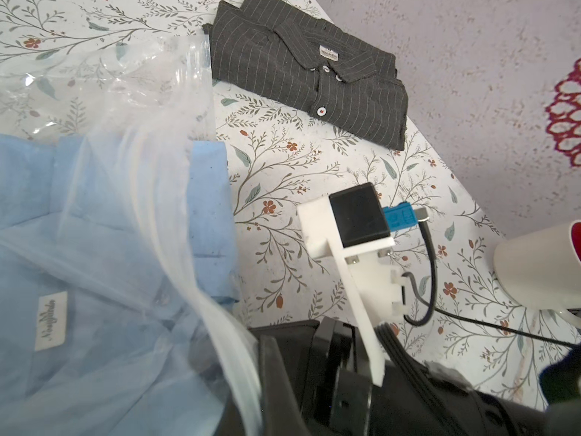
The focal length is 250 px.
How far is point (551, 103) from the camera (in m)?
0.327
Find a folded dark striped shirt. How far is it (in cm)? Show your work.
Position in the image: (311, 74)
Opposite edges: (213, 24), (408, 102)
Size in the image = sqrt((408 - 213)^2 + (102 - 24)^2) = 210 px
Actual size: about 30.6 cm
Depth = focal length * actual size / size in the image = 250 * 30.6 / 210 = 36.4 cm
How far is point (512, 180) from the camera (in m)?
0.387
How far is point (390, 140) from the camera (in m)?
0.356
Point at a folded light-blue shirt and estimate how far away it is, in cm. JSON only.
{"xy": [53, 279], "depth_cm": 18.2}
